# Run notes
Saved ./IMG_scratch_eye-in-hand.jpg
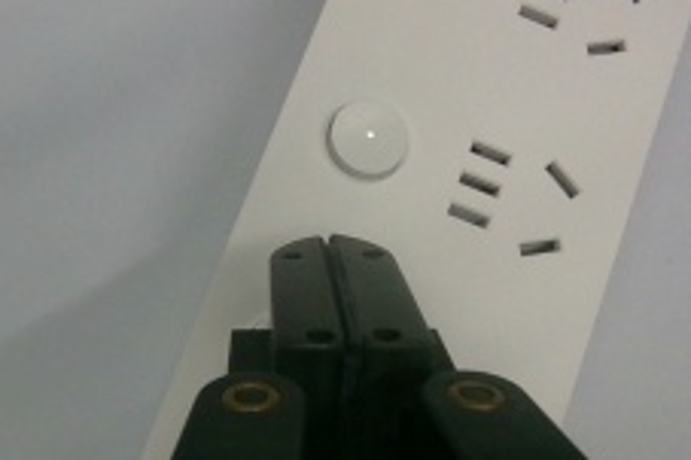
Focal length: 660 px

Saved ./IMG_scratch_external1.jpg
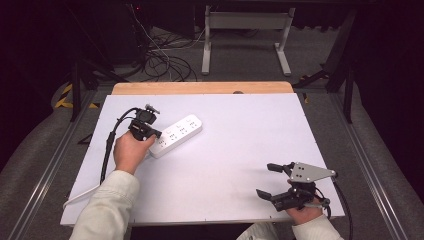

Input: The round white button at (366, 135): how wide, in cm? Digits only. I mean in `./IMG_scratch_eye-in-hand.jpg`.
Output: 1.5
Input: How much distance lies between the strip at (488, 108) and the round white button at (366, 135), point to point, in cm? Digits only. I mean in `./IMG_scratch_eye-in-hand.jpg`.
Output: 2.4
